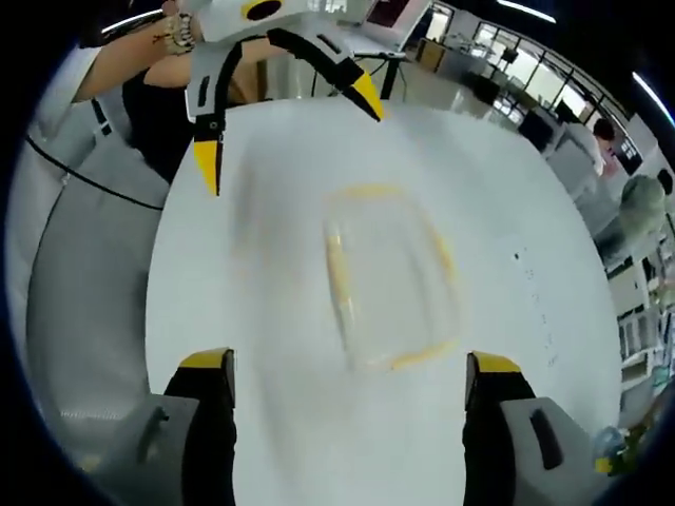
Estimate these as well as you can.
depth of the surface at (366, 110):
18 centimeters.
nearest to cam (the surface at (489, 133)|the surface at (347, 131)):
The surface at (347, 131).
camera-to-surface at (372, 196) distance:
33 centimeters.
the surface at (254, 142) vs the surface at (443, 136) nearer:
The surface at (254, 142).
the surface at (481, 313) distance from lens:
26 centimeters.
